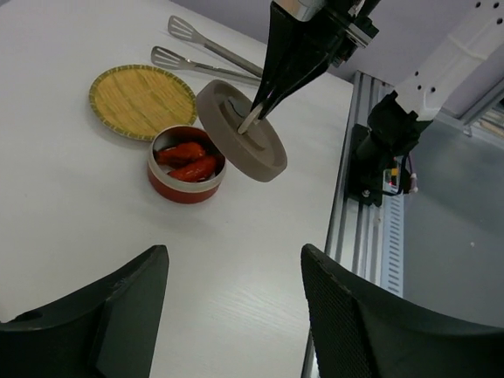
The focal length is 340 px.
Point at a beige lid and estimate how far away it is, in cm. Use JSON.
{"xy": [256, 152], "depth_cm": 31.9}
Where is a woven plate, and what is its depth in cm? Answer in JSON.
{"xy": [138, 100], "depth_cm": 58.3}
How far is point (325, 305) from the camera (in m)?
0.110
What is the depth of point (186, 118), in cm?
57.9
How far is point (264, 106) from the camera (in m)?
0.319
